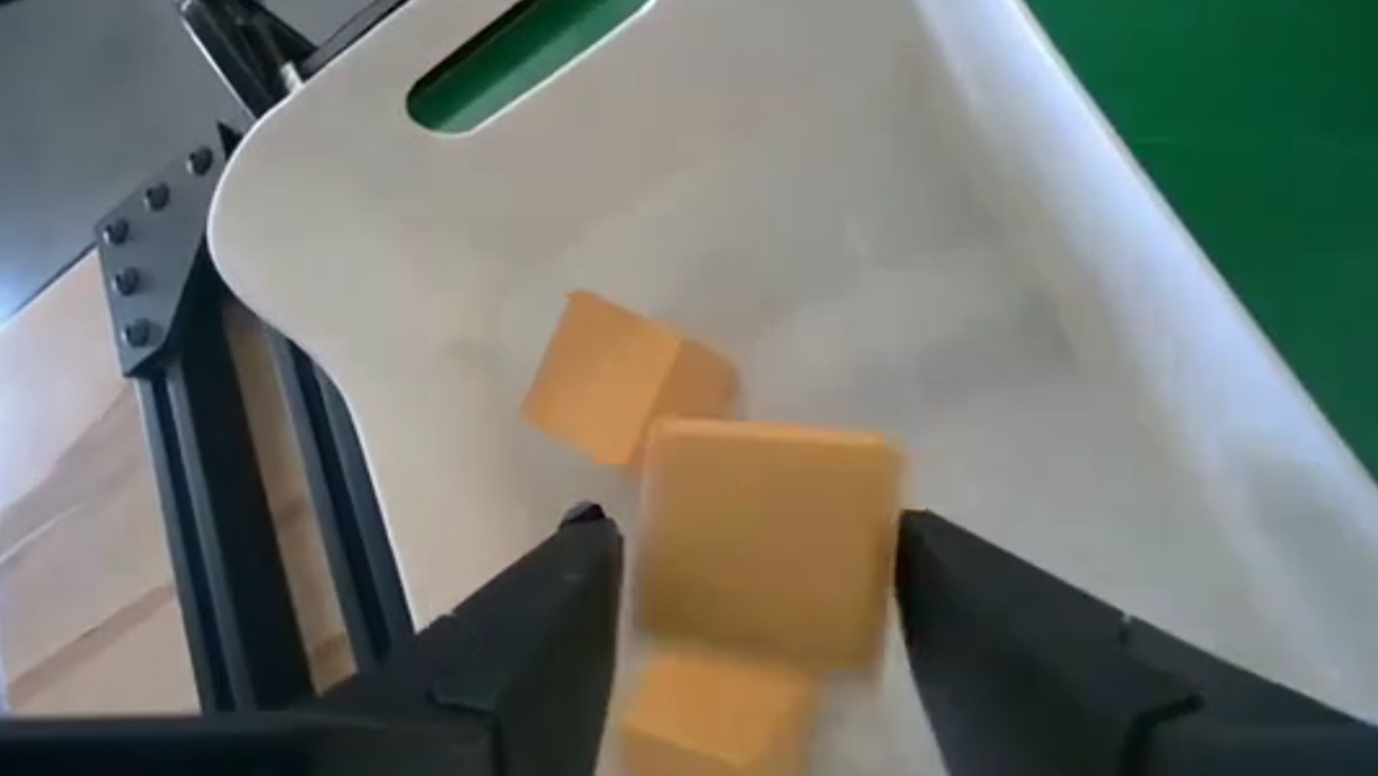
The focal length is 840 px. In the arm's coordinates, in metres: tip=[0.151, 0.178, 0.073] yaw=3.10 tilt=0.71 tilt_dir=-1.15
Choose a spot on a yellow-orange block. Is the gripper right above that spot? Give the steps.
Yellow-orange block: at (766, 539)
Spot straight below the gripper: (762, 543)
Offset right in the picture ≈ 0.002 m
Offset up in the picture ≈ 0.000 m
Picture right, in the arm's axes = (cos(yaw), sin(yaw)) = (cos(3.10), sin(3.10)) = (-0.999, 0.042)
Picture up, in the arm's axes = (-sin(yaw), cos(yaw)) = (-0.042, -0.999)
Move = offset right · picture right + offset up · picture up = 0.002 · (-0.999, 0.042) + 0.000 · (-0.042, -0.999) = (-0.002, 0.000) m
Target = tip + move = (0.151, 0.178) + (-0.002, 0.000) = (0.149, 0.178) m
Distance to move = √((-0.002)² + 0.000²) = 0.002 m
Lined up (within 0.02 m)? 0.002 < 0.02, so yes
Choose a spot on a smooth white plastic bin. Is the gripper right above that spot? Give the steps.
Smooth white plastic bin: at (1092, 368)
Spot straight below the gripper: (762, 543)
Offset right in the picture ≈ 0.049 m
Offset up in the picture ≈ 0.040 m
Picture right, in the arm's axes = (cos(yaw), sin(yaw)) = (cos(3.10), sin(3.10)) = (-0.999, 0.042)
Picture up, in the arm's axes = (-sin(yaw), cos(yaw)) = (-0.042, -0.999)
Move = offset right · picture right + offset up · picture up = 0.049 · (-0.999, 0.042) + 0.040 · (-0.042, -0.999) = (-0.051, -0.038) m
Target = tip + move = (0.151, 0.178) + (-0.051, -0.038) = (0.100, 0.140) m
Distance to move = √((-0.051)² + (-0.038)²) = 0.064 m
Lined up (within 0.02 m)? 0.064 ≥ 0.02, so no
